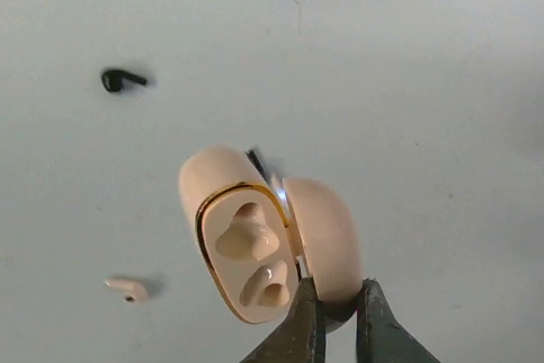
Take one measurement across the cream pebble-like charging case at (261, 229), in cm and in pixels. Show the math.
Actual size ≈ 3.8 cm
Endpoints: (198, 245), (346, 208)
Size in pixels = √((346 − 198)² + (245 − 208)²) = 153 px
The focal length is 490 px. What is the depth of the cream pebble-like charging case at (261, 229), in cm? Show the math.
Depth = focal length × actual size ÷ size in pixels = 490 × 3.8 ÷ 153 = 12.2 cm
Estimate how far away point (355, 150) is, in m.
0.418
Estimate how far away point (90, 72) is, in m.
0.351
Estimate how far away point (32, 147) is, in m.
0.341
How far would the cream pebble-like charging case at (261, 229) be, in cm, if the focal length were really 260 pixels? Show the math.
Depth = focal length × actual size ÷ size in pixels = 260 × 3.8 ÷ 153 = 6.5 cm
